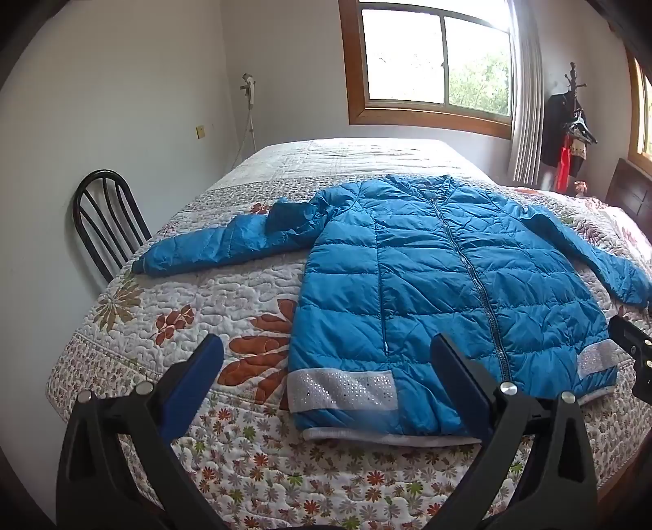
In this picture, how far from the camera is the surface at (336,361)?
0.228 meters
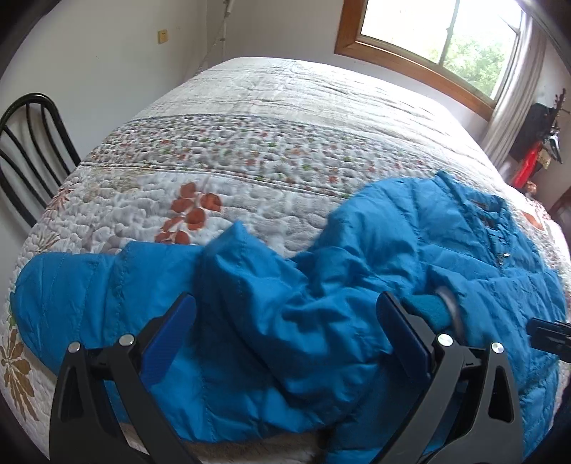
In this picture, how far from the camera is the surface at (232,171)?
0.248 meters
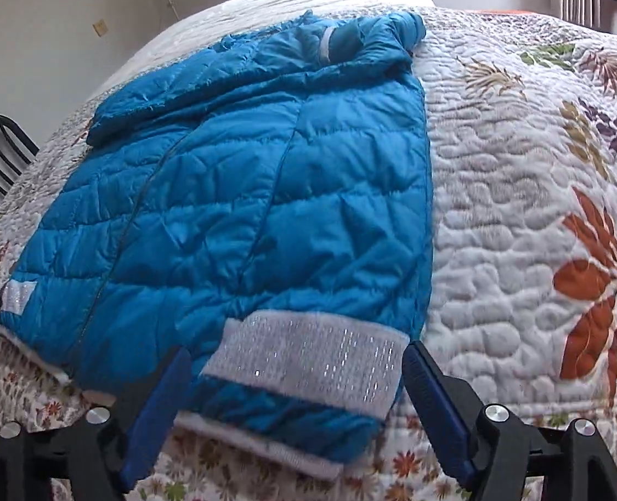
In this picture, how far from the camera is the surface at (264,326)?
0.166 meters
